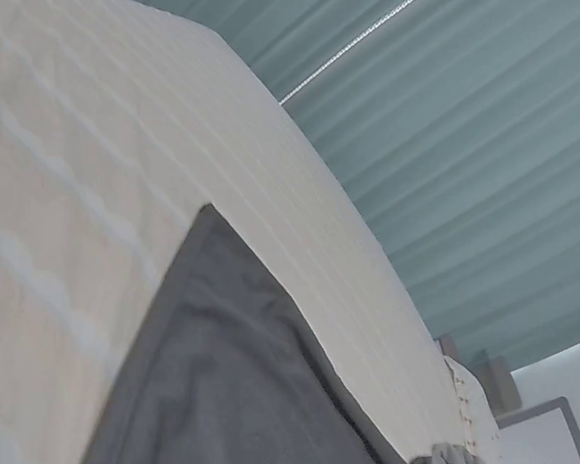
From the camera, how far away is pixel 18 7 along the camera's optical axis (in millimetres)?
295

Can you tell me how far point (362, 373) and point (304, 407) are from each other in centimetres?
21.2

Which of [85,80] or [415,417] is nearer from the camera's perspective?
[85,80]

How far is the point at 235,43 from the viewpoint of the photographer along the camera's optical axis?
1.493 meters

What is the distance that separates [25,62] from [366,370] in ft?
1.775

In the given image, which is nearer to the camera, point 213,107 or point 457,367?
point 213,107

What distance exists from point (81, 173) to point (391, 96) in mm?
1485

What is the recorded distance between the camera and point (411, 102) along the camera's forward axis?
59.75 inches

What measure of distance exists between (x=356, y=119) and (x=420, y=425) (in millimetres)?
1192

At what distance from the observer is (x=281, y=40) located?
1.478 metres

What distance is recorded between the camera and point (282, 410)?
273 millimetres

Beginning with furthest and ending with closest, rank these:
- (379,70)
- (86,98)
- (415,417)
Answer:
(379,70), (415,417), (86,98)

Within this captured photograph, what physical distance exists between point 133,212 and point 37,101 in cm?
11.5

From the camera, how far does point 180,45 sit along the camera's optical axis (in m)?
0.705

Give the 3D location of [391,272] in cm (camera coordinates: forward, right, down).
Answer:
(127.4, 33.6, 12.2)

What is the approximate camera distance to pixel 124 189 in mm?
257

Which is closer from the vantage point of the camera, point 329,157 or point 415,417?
point 415,417

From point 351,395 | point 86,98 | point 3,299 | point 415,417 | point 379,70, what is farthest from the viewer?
point 379,70

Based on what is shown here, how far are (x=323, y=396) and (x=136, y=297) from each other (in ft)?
0.753

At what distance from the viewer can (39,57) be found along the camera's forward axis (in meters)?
0.269

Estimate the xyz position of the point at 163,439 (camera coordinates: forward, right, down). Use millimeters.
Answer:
(160, -59, 105)

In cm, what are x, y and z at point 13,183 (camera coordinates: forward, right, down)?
(16.9, -14.8, -3.5)

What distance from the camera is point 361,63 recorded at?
148.5 cm
